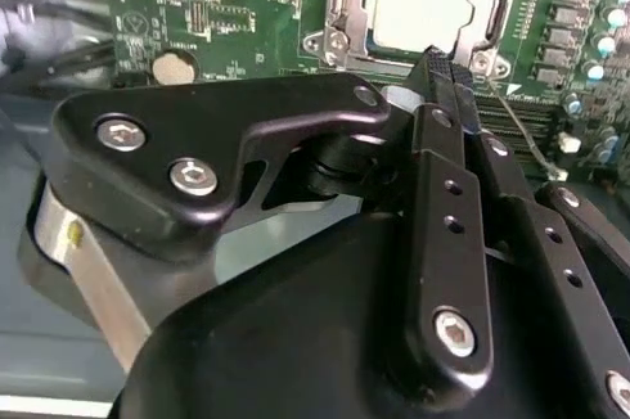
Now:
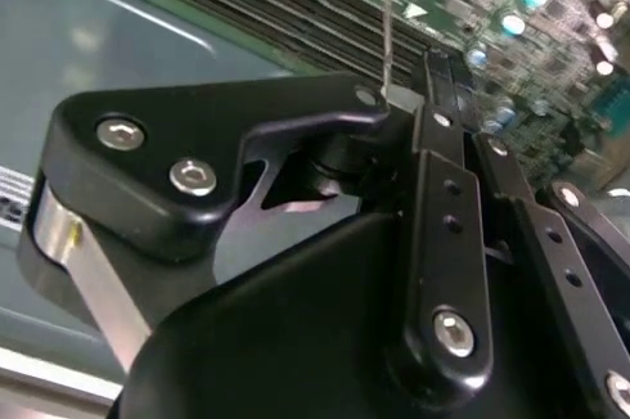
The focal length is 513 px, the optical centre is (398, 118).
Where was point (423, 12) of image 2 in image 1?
[518, 86]
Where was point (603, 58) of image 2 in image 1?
out of view
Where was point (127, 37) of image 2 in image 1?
hidden
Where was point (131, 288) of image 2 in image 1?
on the gripper
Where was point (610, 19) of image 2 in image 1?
out of view
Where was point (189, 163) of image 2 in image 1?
on the gripper
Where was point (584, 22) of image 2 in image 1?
out of view
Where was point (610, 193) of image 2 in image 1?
out of view
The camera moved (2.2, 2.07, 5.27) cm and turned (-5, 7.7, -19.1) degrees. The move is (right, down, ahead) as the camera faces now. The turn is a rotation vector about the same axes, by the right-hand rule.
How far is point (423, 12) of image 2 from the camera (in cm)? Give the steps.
In image 1: (518, 86)
Lens distortion: small
Corrected for the turn = (518, 86) rotated by (5, -7.7, 19.1) degrees = (460, 72)
Disparity in y = 72 − 12 = 60 px
Pixels from centre = 72 − 118 = -46 px
Depth = (focal length × move down − pixels from centre × move ahead) ÷ disparity = (513 × 2.07 − (-46) × 5.27) ÷ 60 = (1061.91 − (-242.42)) ÷ 60 = 1304.33 ÷ 60 = 21.7 cm
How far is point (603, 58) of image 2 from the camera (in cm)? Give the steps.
In image 1: out of view, so can't triangulate
Depth by eye ≈ 21.4 cm
